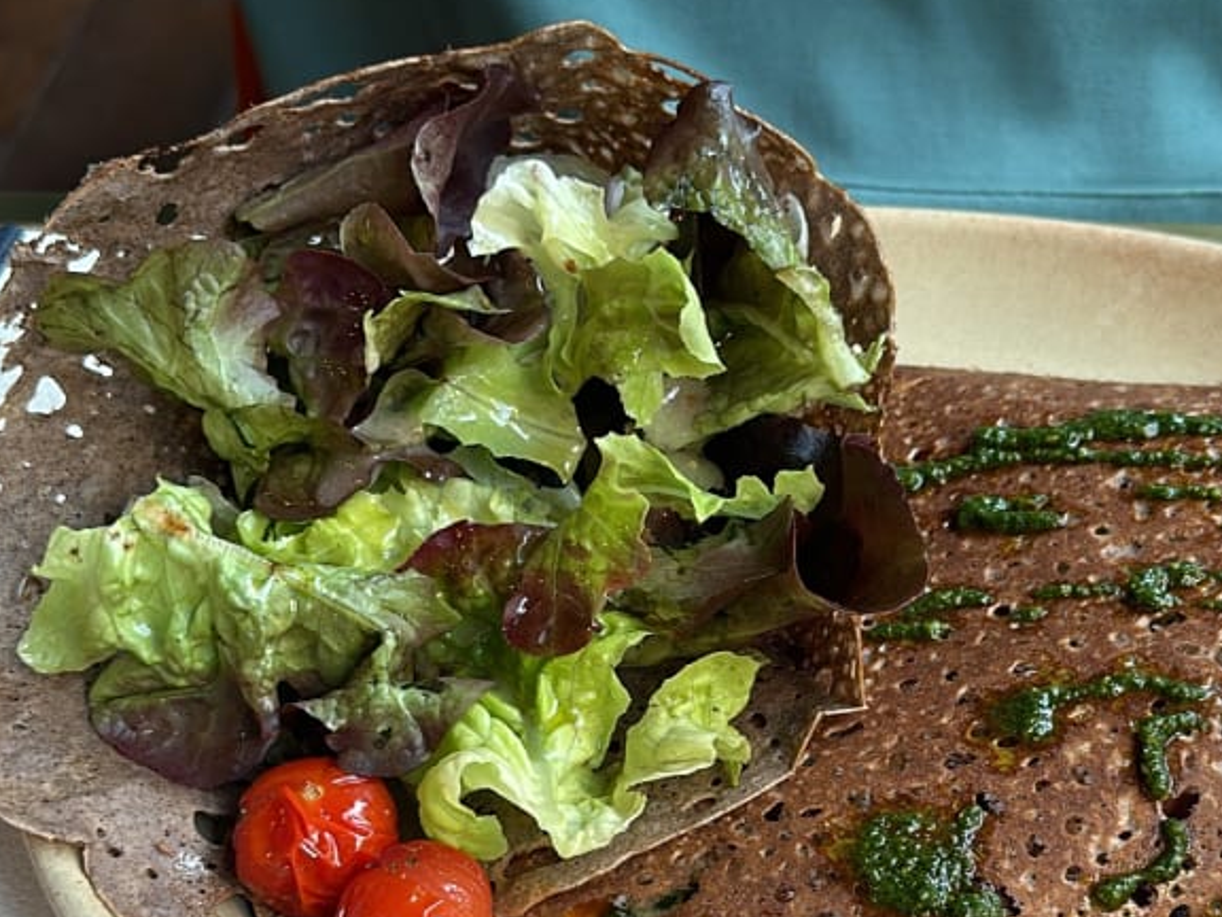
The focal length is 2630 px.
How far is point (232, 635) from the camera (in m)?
0.444
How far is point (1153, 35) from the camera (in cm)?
56.6
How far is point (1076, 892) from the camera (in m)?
0.420
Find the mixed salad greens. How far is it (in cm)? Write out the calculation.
Location: (480, 476)
Endpoints: (22, 646), (877, 342)
Span in pixels = √((877 − 22)² + (646 − 342)²) = 907 px
Physical span ≈ 15.9 cm
Distance = focal length × physical span / span in pixels = 2630 × 15.9 / 907 = 46.1 cm
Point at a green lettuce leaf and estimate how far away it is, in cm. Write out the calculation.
Location: (215, 603)
Endpoints: (37, 576), (438, 625)
Span in pixels = √((438 − 37)² + (625 − 576)²) = 404 px
Physical span ≈ 6.8 cm
Distance = focal length × physical span / span in pixels = 2630 × 6.8 / 404 = 44.3 cm
